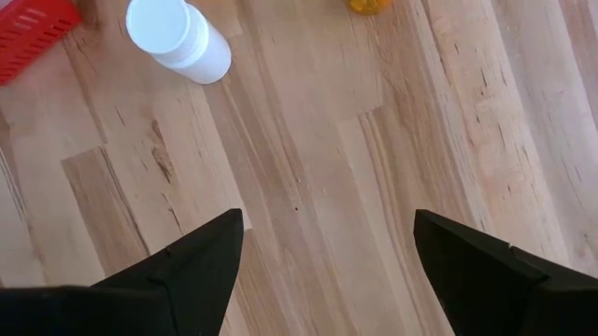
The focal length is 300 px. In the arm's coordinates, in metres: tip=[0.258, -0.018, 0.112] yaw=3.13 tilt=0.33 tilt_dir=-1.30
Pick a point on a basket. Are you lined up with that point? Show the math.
Basket: at (35, 20)
Going straight down, the gripper lands at: (334, 187)
Error right in the picture ≈ -0.201 m
Error up in the picture ≈ 0.117 m
Picture right, in the arm's axes = (cos(yaw), sin(yaw)) = (cos(3.13), sin(3.13)) = (-1.000, 0.012)
Picture up, in the arm's axes = (-sin(yaw), cos(yaw)) = (-0.012, -1.000)
Move = error right × picture right + error up × picture up = -0.201 × (-1.000, 0.012) + 0.117 × (-0.012, -1.000) = (0.200, -0.119) m
Goal = tip + move = (0.258, -0.018) + (0.200, -0.119) = (0.458, -0.137) m
Distance to move = √(0.200² + (-0.119)²) = 0.233 m
Lined up (within 0.02 m)? 0.233 ≥ 0.02, so no
